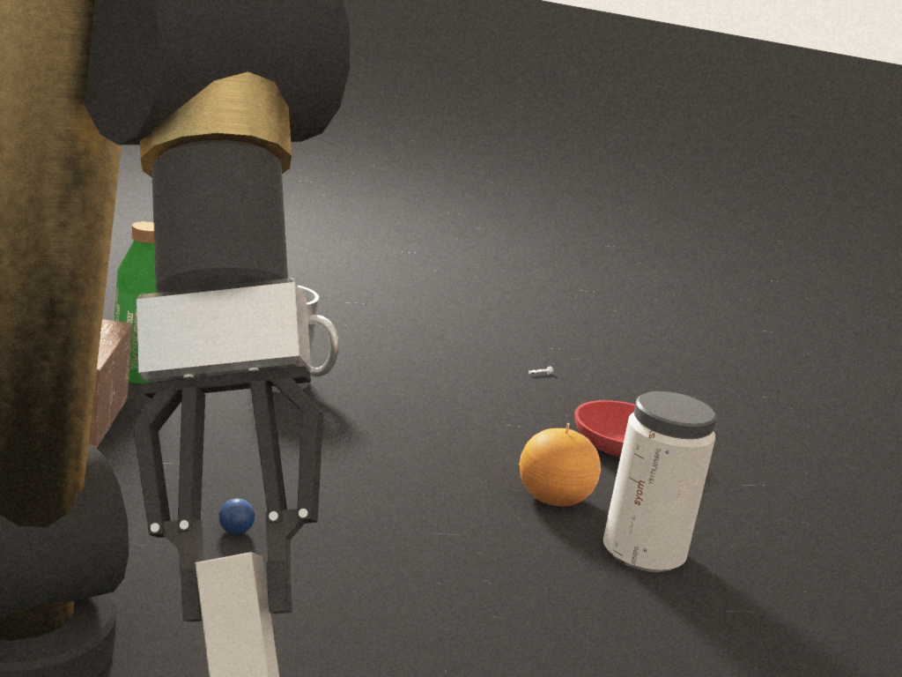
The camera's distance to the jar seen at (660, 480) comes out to 1142 mm.
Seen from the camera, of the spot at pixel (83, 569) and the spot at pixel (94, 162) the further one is the spot at pixel (83, 569).
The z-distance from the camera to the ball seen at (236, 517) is 1116 mm.
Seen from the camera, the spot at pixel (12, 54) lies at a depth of 728 mm.
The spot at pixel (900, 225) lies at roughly 2618 mm from the camera.
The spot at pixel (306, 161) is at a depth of 2388 mm.
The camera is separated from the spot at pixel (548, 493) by 1240 mm.
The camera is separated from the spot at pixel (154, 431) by 691 mm.
